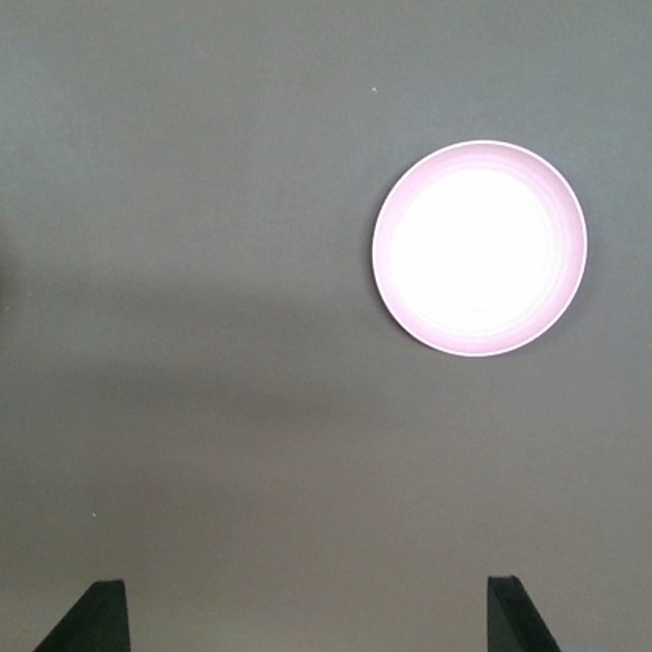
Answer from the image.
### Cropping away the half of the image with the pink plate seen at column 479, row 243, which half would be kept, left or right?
Left

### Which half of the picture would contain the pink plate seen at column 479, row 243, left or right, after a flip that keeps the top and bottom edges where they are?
Left

